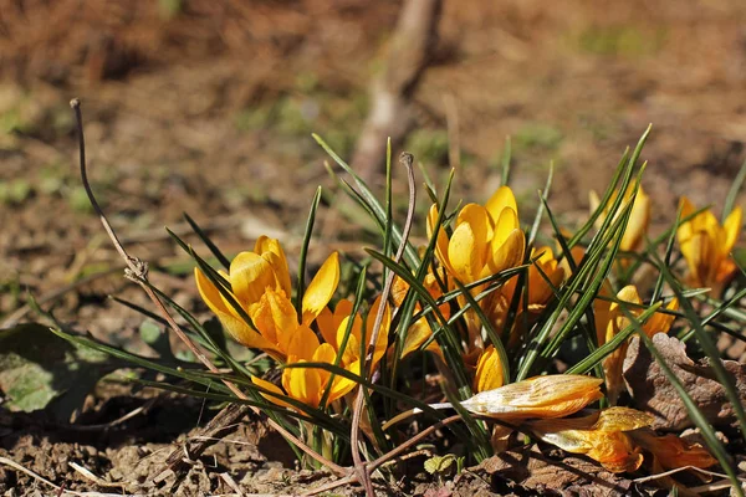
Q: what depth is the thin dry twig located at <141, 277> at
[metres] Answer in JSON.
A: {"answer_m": 0.359}
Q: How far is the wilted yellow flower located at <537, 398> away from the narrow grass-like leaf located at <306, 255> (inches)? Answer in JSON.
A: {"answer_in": 3.5}
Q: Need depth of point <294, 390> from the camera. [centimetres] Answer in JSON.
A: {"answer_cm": 35.4}
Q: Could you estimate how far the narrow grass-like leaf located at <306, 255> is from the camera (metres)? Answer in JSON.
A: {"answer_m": 0.388}
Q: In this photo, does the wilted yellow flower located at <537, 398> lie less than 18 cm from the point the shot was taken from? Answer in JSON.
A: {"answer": false}
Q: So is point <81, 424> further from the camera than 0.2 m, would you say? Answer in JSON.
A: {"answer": true}
